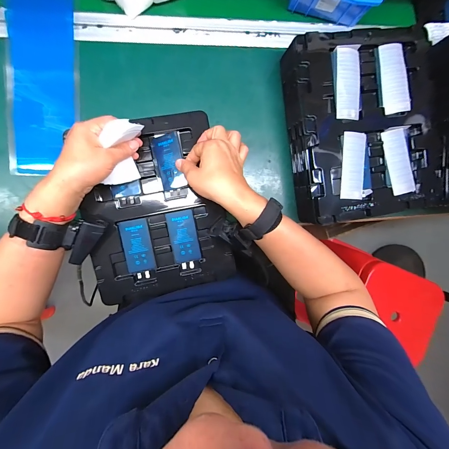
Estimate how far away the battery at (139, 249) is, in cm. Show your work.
Endpoints: (132, 220), (143, 272)
True span ≈ 8.5 cm
Span in the image = √((143 - 132)² + (272 - 220)²) = 53 px
Focal length ≈ 250 px
Depth = focal length × true span / span in the image = 250 × 8.5 / 53 = 40.1 cm
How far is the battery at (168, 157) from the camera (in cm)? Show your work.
Endpoints: (164, 133), (176, 189)
True span ≈ 8.8 cm
Span in the image = √((176 - 164)² + (189 - 133)²) = 57 px
Depth = focal length × true span / span in the image = 250 × 8.8 / 57 = 38.6 cm
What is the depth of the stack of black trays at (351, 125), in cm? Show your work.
Endpoints: (353, 29), (376, 217)
True span ≈ 31.2 cm
Span in the image = √((376 - 353)² + (217 - 29)²) = 189 px
Depth = focal length × true span / span in the image = 250 × 31.2 / 189 = 41.3 cm
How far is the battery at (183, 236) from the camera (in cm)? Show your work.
Endpoints: (178, 211), (189, 261)
True span ≈ 8.4 cm
Span in the image = √((189 - 178)² + (261 - 211)²) = 51 px
Depth = focal length × true span / span in the image = 250 × 8.4 / 51 = 41.2 cm
